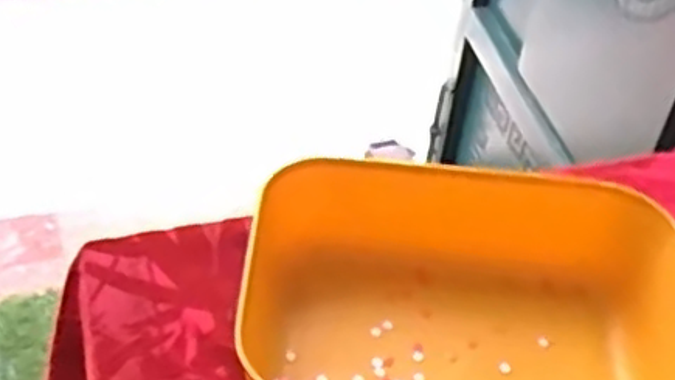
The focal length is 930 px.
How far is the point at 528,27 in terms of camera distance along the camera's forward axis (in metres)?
1.26

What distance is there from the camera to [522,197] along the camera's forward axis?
0.45m

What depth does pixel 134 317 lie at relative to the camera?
0.43 meters

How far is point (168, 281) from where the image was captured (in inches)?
17.76

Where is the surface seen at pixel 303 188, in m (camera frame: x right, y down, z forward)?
(-0.016, -0.001, 0.435)

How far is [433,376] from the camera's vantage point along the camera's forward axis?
425mm

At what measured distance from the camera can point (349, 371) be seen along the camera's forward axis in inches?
16.52

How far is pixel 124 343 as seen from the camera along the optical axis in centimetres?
42.3

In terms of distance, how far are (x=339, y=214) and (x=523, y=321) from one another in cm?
10.3

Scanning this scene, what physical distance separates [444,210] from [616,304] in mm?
94

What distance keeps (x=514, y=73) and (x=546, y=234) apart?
86.3 centimetres

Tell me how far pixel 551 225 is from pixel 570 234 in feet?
0.03

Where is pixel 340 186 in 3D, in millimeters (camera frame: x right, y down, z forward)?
(1, -1, 439)

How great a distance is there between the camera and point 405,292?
456 millimetres

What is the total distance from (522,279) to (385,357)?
85mm

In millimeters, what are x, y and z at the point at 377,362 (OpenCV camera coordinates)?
(19, 79, 426)

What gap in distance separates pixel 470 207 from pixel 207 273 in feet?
0.44

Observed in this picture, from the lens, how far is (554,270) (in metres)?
0.47
